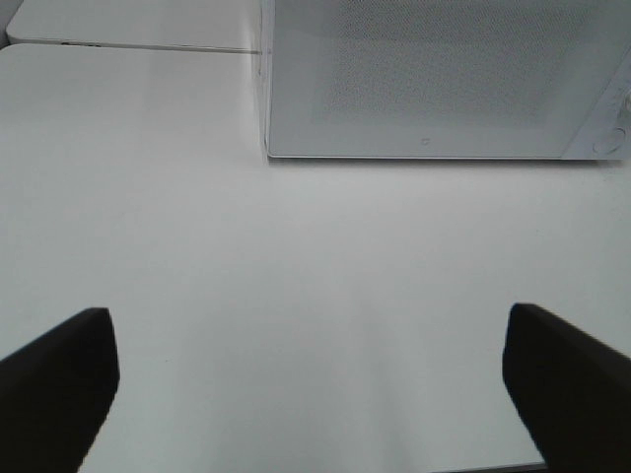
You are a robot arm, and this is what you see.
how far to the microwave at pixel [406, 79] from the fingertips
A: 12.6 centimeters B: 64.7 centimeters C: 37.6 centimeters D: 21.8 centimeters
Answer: C
